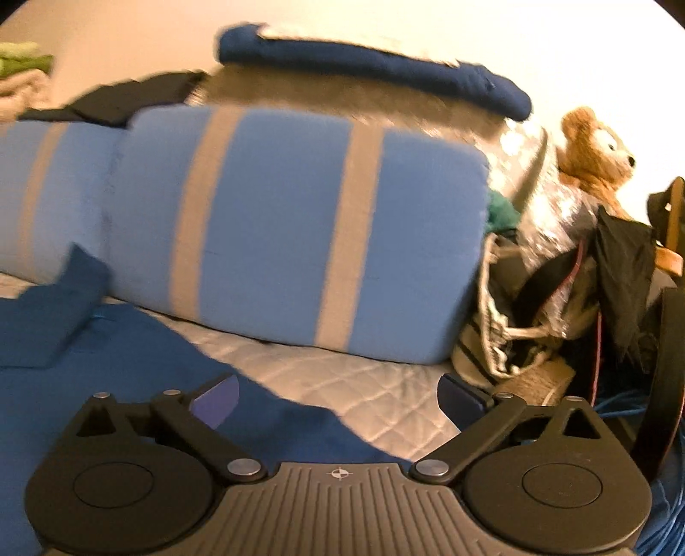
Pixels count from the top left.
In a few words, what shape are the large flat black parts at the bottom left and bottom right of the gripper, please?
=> Round, like discs
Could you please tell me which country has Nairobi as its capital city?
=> Nairobi is the capital city of Kenya.
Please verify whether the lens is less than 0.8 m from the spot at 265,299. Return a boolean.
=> true
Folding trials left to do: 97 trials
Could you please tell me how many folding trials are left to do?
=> There are 97 trials left to do.
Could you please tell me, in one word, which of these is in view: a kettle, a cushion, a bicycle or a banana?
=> Cushion
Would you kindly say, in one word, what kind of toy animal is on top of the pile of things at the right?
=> Bear
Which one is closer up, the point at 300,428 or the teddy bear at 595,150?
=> point at 300,428
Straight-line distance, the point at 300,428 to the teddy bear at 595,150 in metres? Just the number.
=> 0.757
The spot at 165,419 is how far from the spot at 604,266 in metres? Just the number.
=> 0.461
